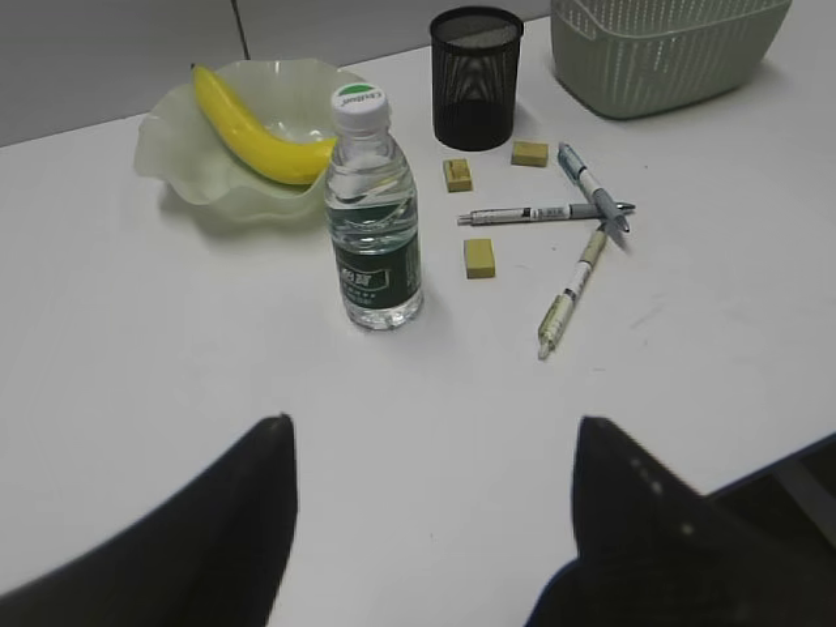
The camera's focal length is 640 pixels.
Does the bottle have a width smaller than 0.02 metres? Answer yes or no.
No.
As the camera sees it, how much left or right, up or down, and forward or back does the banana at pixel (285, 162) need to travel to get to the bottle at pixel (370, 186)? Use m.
right: 0.086, down: 0.049, back: 0.184
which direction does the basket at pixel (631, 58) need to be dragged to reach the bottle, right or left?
left
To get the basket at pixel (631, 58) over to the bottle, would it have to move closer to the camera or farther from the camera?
closer
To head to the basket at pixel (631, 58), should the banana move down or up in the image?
up
